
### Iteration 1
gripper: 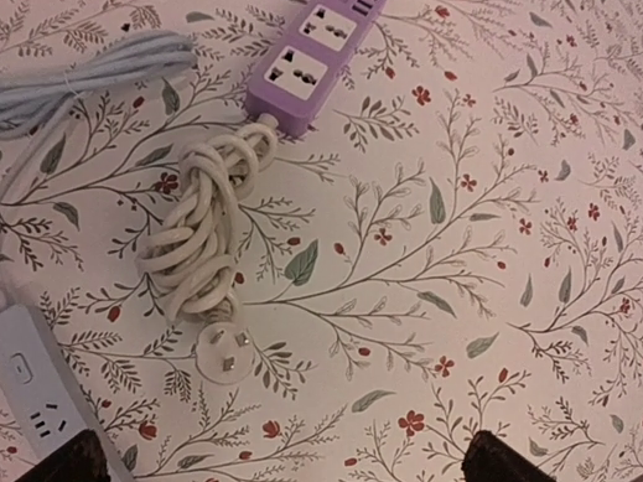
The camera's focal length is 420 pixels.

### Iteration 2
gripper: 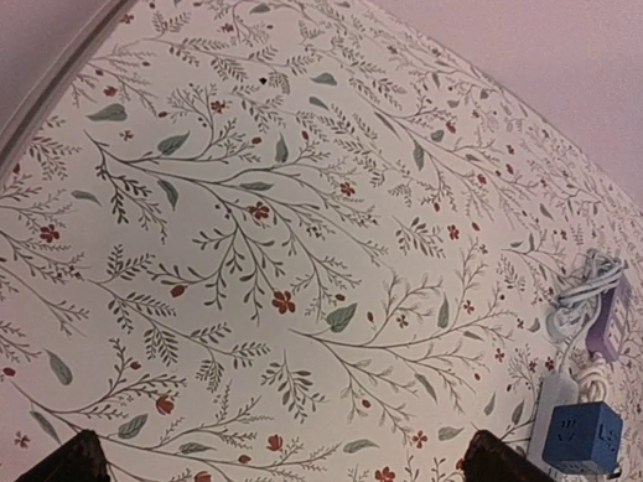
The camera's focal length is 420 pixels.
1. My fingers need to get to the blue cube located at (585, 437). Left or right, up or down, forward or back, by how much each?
Right: 27.5 cm, down: 19.5 cm and forward: 12.8 cm
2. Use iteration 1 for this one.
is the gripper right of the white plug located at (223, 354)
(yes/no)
Yes
